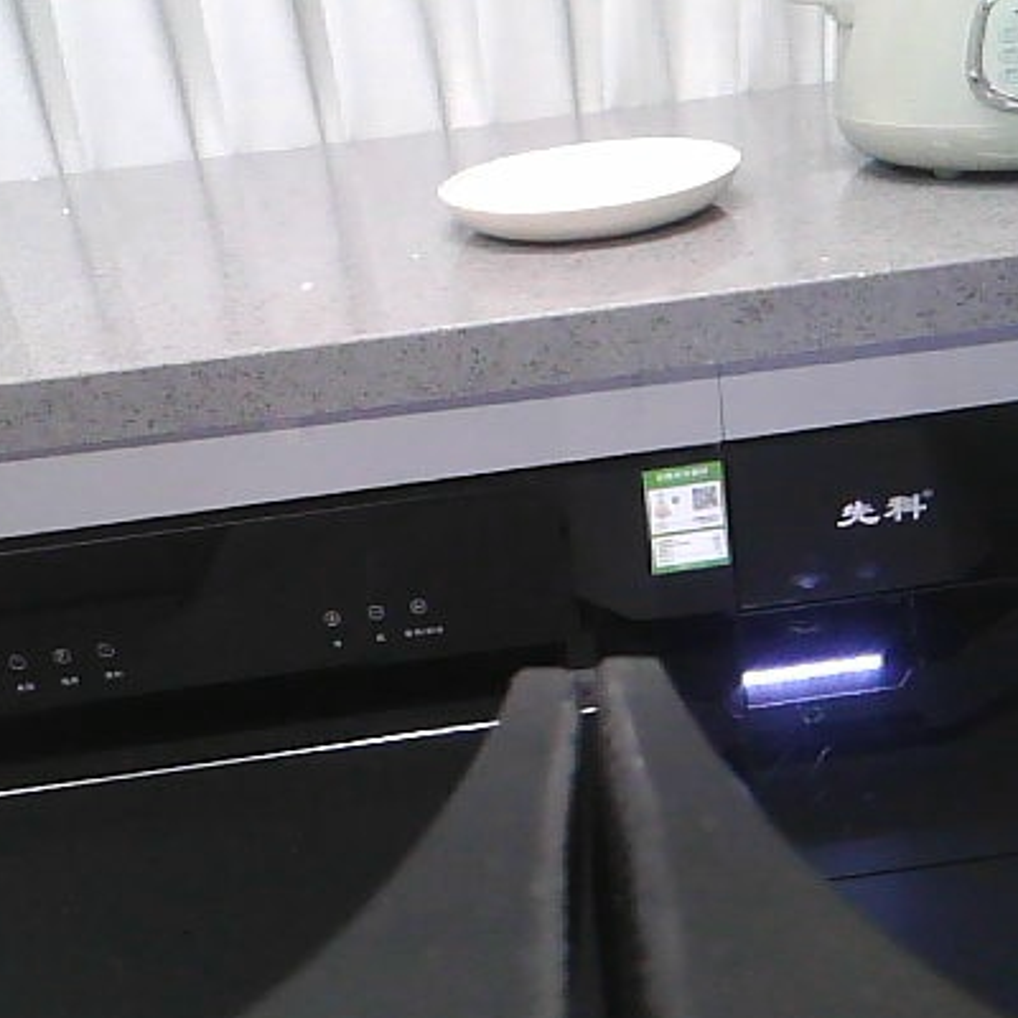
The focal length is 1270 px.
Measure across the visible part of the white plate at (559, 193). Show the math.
True span ≈ 17.2 cm
Opposite edges: (450, 207), (733, 172)
Apparent span = sqrt((733 - 450)^2 + (207 - 172)^2) = 285 px
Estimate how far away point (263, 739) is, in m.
0.730
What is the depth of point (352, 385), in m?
0.655
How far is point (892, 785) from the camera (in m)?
0.788
